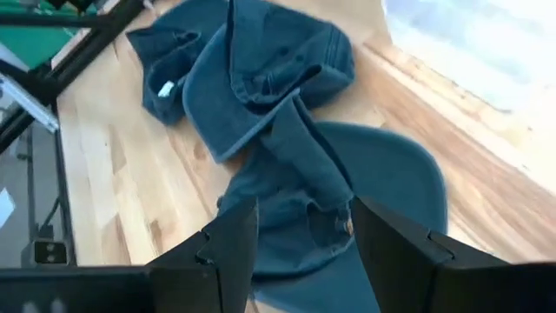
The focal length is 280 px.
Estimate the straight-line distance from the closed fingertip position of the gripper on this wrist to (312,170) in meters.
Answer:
0.141

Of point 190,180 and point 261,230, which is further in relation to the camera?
point 190,180

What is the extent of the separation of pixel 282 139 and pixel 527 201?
7.82 inches

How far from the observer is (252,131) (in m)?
0.290

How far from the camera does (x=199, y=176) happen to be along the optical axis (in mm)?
366

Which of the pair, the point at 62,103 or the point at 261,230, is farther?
the point at 62,103

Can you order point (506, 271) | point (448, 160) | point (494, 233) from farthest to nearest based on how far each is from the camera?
point (448, 160)
point (494, 233)
point (506, 271)

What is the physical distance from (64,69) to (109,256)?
0.514 meters

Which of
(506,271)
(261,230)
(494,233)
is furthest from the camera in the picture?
(261,230)

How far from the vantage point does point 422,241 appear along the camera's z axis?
0.221ft

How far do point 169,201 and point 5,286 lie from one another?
1.181 ft

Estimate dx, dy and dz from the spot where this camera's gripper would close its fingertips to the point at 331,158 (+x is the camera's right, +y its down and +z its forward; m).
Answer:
(0.033, -0.017, 0.143)

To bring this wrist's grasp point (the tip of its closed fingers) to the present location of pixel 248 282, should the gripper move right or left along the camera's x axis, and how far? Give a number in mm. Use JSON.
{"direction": "left", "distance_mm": 21}

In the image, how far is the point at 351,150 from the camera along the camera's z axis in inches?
9.98

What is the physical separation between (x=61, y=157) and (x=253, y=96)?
443mm

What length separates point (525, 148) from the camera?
224 mm

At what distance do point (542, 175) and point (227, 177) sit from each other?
0.297 meters

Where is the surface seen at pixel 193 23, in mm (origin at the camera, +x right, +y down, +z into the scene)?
(-143, -214, 447)

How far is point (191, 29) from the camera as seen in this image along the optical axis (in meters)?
0.447

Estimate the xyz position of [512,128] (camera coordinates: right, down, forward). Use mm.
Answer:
(192, -24, 233)

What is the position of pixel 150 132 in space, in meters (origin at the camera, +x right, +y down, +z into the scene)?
(-0.210, -0.039, 0.447)

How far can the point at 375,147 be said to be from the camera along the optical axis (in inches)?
9.71

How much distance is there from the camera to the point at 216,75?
1.205ft

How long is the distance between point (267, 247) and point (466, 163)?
19.7cm

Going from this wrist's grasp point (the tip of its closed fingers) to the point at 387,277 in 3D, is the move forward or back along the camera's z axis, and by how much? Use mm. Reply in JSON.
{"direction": "back", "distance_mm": 31}

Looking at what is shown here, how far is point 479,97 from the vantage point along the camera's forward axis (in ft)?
0.830

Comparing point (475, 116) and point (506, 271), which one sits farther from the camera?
point (475, 116)
